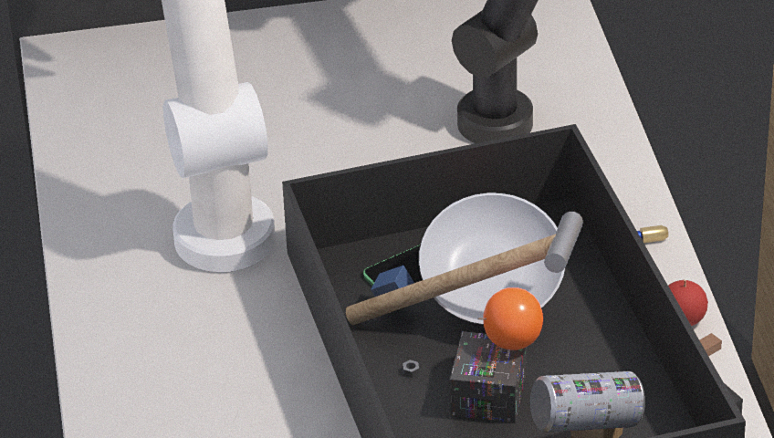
The scene depth at pixel (x=400, y=351) is 3.3 m.
In this image, the depth of the plug at (x=653, y=234) is roughly 3.5 m.
The picture puts the nut at (x=411, y=369) at a depth of 3.3 m.
The straight-line distance between the can at (x=587, y=401) and the nut at (x=411, y=369) is 0.3 m.
